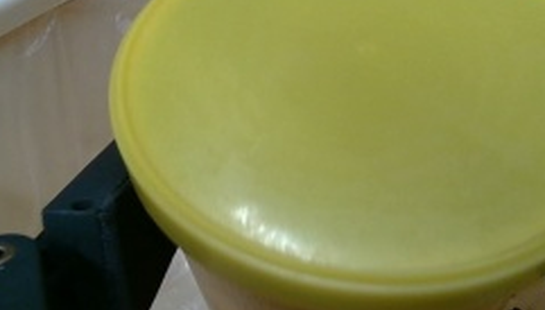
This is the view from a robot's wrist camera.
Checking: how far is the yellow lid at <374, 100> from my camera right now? about 0.069 m
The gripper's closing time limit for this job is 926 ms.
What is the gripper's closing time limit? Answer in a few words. 926 ms
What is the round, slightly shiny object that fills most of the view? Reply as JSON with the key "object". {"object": "yellow lid"}
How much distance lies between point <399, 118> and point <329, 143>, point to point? about 0.011 m
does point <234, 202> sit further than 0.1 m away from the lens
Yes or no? no
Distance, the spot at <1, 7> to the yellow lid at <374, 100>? about 0.102 m
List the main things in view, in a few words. Round yellow lid, dark angular part, pale surface
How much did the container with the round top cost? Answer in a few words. Can't tell from the photo
